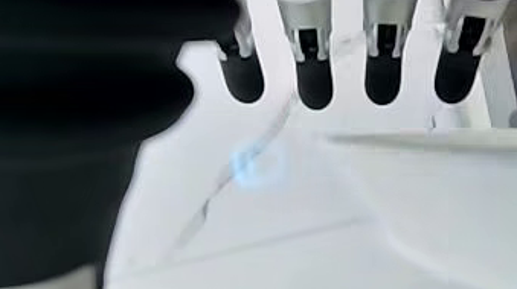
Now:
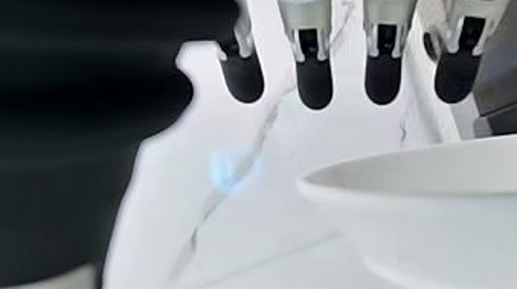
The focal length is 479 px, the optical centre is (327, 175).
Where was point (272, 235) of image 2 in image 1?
[284, 213]
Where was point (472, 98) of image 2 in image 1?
[513, 88]
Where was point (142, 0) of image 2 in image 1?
on the gripper
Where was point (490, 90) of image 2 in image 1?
out of view
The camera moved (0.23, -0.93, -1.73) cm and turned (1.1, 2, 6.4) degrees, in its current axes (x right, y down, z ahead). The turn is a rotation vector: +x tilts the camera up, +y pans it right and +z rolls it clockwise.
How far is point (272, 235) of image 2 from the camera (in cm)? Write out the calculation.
In image 1: (284, 213)
Lens distortion: small
Corrected for the turn = (284, 213) rotated by (-1.1, -2, -6.4) degrees = (272, 228)
Parallax in y = 228 - 235 = -7 px, too small to triangulate
Depth ≈ 50.7 cm
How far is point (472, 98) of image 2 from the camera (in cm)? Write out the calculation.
In image 1: (513, 88)
Lens distortion: small
Corrected for the turn = (513, 88) rotated by (-1.1, -2, -6.4) degrees = (483, 80)
Parallax in y = 80 - 98 = -18 px
Pixels from centre = 80 - 175 = -95 px
Depth = (focal length × move down - pixels from centre × move ahead) / parallax = (479 × (-0.93) - (-95) × (-1.73)) / (-18) = (-445.47 - 164.35) / (-18) = -609.82 / (-18) = 33.9 cm
